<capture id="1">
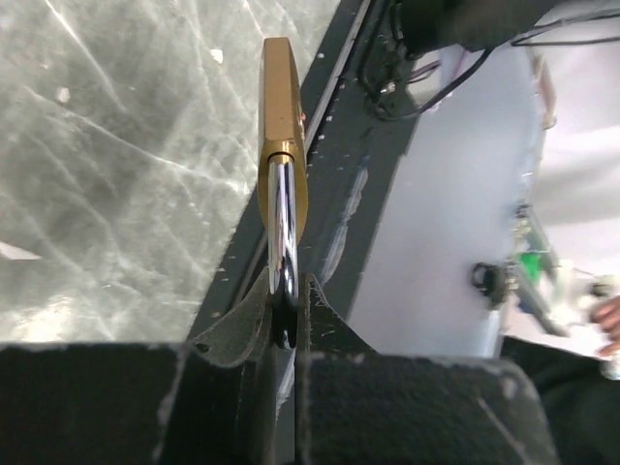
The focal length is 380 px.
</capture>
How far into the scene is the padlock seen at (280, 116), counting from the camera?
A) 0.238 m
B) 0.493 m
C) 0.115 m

C

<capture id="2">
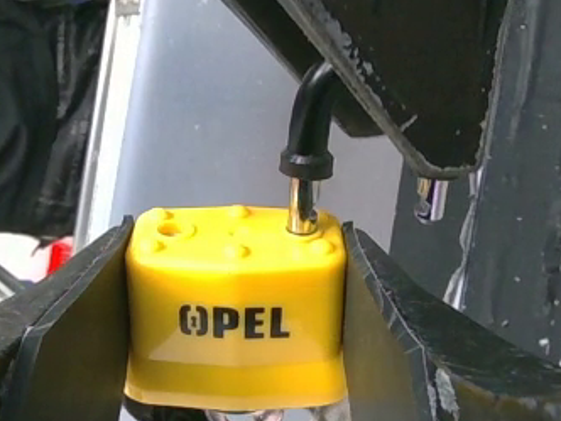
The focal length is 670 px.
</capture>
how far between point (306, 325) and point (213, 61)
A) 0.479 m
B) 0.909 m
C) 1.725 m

A

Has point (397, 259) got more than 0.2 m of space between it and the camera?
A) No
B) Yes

B

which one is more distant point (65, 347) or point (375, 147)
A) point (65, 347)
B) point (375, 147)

B

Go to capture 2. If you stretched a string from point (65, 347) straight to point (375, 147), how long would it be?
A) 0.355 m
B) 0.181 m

A

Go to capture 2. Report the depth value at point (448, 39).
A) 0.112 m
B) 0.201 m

A

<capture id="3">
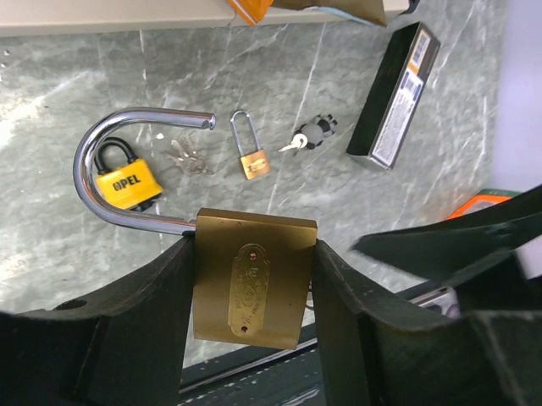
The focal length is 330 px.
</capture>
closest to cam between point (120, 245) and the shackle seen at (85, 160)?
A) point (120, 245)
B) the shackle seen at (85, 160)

B

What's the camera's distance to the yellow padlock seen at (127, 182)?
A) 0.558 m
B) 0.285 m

B

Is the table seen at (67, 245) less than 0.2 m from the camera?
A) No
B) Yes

A

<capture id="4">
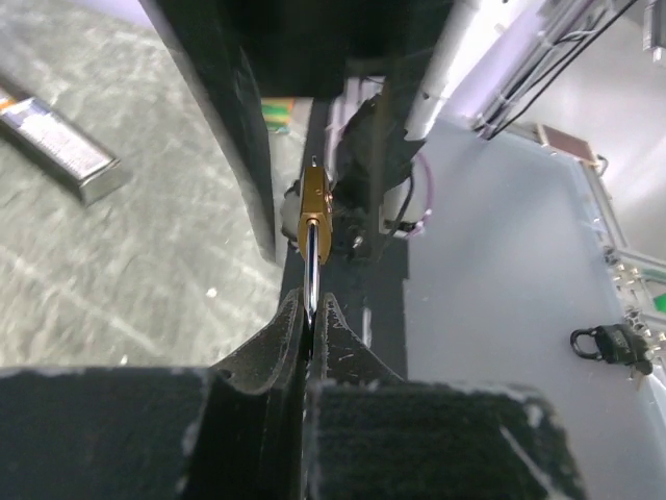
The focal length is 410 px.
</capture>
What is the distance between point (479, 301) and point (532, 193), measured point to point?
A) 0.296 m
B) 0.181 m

A

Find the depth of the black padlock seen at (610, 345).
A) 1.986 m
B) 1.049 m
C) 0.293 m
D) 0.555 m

D

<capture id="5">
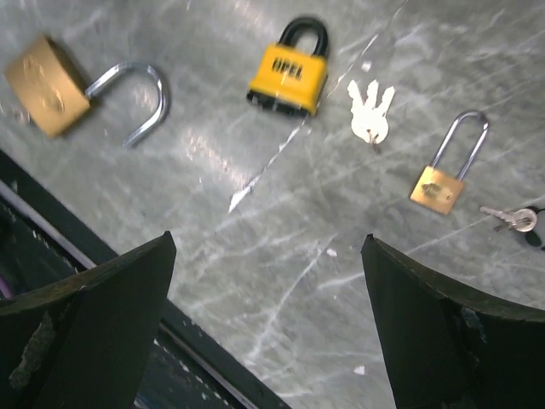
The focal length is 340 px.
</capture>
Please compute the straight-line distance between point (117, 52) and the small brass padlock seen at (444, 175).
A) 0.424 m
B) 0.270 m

B

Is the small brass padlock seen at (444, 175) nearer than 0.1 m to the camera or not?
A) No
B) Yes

A

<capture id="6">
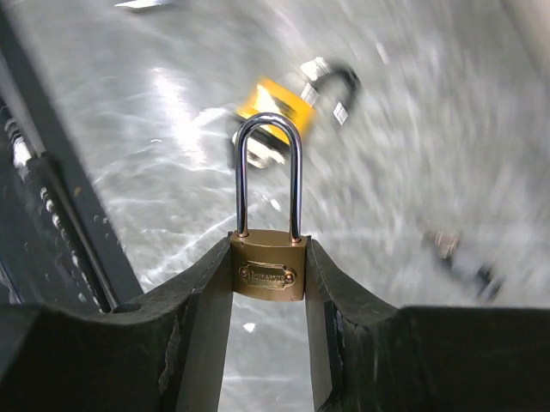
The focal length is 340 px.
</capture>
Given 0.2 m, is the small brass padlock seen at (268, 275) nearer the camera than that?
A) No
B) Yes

B

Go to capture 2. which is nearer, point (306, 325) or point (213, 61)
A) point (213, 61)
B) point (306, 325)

B

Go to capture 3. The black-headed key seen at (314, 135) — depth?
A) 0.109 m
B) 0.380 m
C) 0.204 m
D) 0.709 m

B

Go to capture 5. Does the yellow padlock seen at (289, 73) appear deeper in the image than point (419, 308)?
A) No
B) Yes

B

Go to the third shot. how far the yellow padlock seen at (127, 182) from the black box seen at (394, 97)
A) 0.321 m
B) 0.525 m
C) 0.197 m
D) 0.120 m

A

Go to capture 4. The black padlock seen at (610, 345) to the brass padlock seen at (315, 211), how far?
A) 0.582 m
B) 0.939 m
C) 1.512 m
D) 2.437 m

A

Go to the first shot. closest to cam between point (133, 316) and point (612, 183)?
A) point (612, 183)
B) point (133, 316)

B

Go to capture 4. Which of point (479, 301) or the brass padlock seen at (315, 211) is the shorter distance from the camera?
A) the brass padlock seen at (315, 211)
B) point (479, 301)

A

